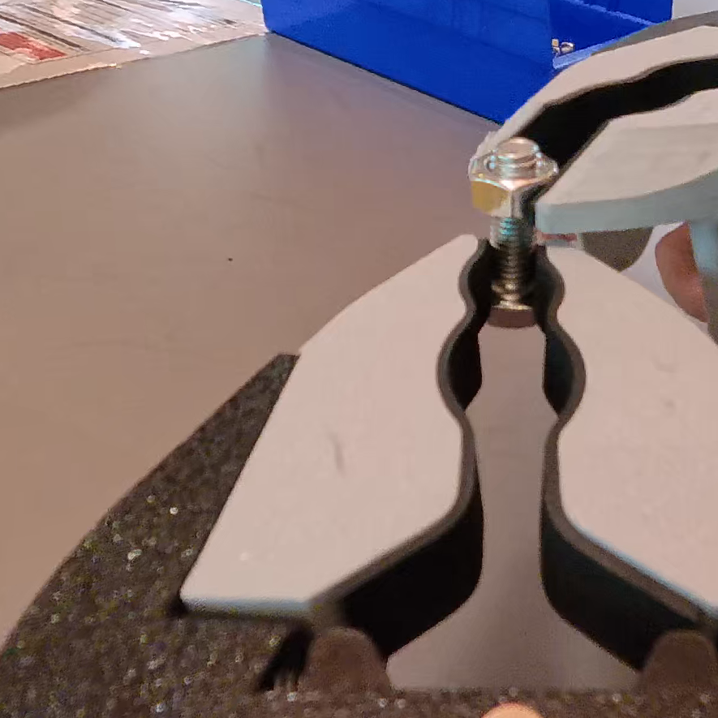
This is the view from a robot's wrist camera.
* **3D distance between the spot at pixel x=32, y=298 and the spot at pixel x=432, y=9:** 30.4 cm
* **the spot at pixel x=205, y=301 z distance from camera:** 28.9 cm
* **the spot at pixel x=432, y=9/the spot at pixel x=163, y=187 farther from lens:** The spot at pixel x=432, y=9
* **distant one of the spot at pixel x=32, y=298, the spot at pixel x=284, y=139:** The spot at pixel x=284, y=139
